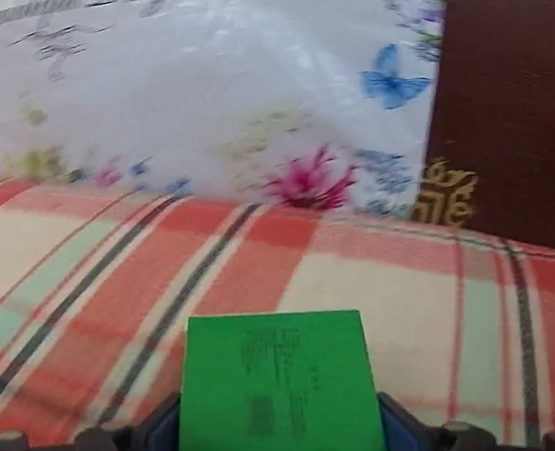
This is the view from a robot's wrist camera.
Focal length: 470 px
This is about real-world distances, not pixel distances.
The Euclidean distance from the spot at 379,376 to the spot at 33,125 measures 29 cm.
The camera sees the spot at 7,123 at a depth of 31 cm.
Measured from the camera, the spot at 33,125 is 31 cm away.
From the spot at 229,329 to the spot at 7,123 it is 28 cm.
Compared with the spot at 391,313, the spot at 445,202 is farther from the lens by 8 cm.
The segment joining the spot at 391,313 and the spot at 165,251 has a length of 11 cm.
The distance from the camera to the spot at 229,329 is 14 cm.
